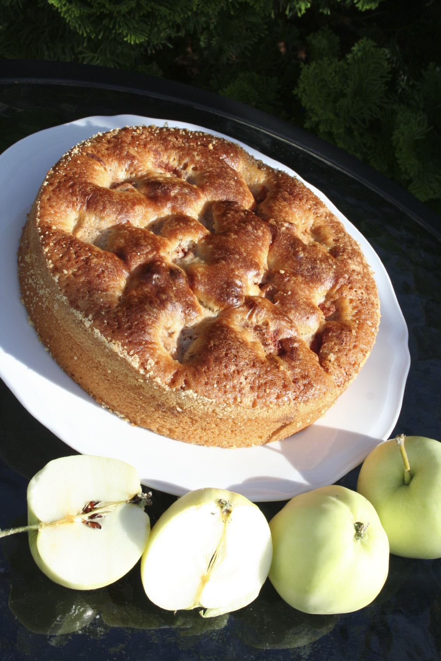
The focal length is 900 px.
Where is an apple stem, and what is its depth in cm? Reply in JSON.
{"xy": [404, 458], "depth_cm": 51.7}
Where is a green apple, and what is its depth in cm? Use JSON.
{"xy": [207, 553], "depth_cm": 46.4}
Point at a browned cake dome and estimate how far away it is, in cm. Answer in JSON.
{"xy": [196, 287], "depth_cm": 53.7}
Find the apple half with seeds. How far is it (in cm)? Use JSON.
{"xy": [87, 521], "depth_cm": 45.9}
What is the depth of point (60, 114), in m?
0.694
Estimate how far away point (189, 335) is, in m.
0.528
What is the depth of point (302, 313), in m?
0.559
